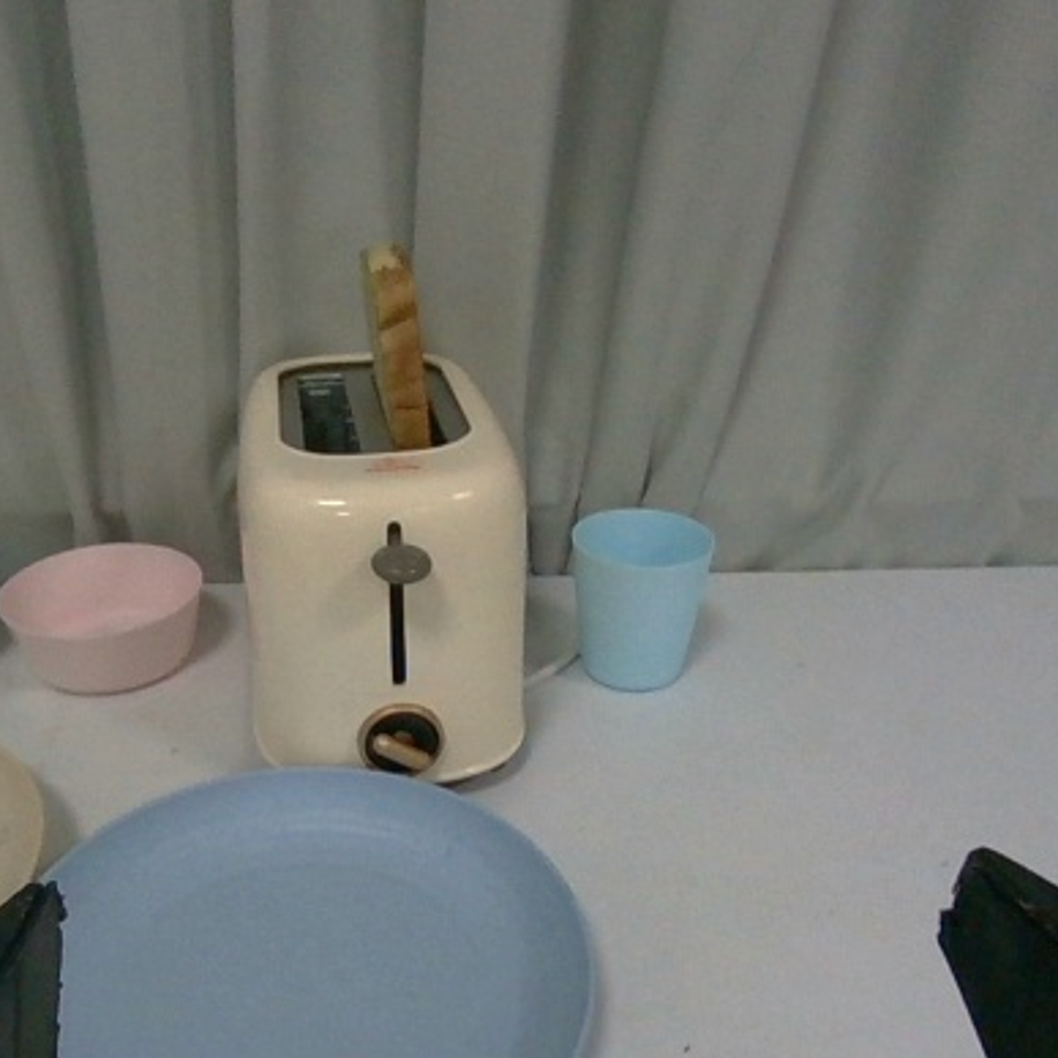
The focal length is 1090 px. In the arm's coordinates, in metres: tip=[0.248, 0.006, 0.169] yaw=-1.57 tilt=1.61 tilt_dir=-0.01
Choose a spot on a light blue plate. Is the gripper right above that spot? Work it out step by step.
Light blue plate: pixel (331, 966)
Going straight down, the gripper lands: below the image
Gap right in the image ~ -0.031 m
Gap up in the image ~ 0.243 m
Image right, in the arm's axes = (cos(yaw), sin(yaw)) = (cos(-1.57), sin(-1.57)) = (0.001, -1.000)
Image up, in the arm's axes = (-sin(yaw), cos(yaw)) = (1.000, 0.001)
Move = gap right * image right + gap up * image up = -0.031 * (0.001, -1.000) + 0.243 * (1.000, 0.001) = (0.243, 0.031) m
New position = tip + move = (0.248, 0.006) + (0.243, 0.031) = (0.491, 0.037) m
Distance to move = sqrt(0.243**2 + 0.031**2) = 0.245 m
Lined up (within 0.02 m)? 0.245 >= 0.02, so no
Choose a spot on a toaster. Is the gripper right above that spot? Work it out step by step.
Toaster: pixel (385, 557)
Going straight down, the gripper lands: below the image
Gap right in the image ~ -0.005 m
Gap up in the image ~ 0.332 m
Image right, in the arm's axes = (cos(yaw), sin(yaw)) = (cos(-1.57), sin(-1.57)) = (0.001, -1.000)
Image up, in the arm's axes = (-sin(yaw), cos(yaw)) = (1.000, 0.001)
Move = gap right * image right + gap up * image up = -0.005 * (0.001, -1.000) + 0.332 * (1.000, 0.001) = (0.332, 0.005) m
New position = tip + move = (0.248, 0.006) + (0.332, 0.005) = (0.580, 0.011) m
Distance to move = sqrt(0.332**2 + 0.005**2) = 0.332 m
Lined up (within 0.02 m)? 0.332 >= 0.02, so no
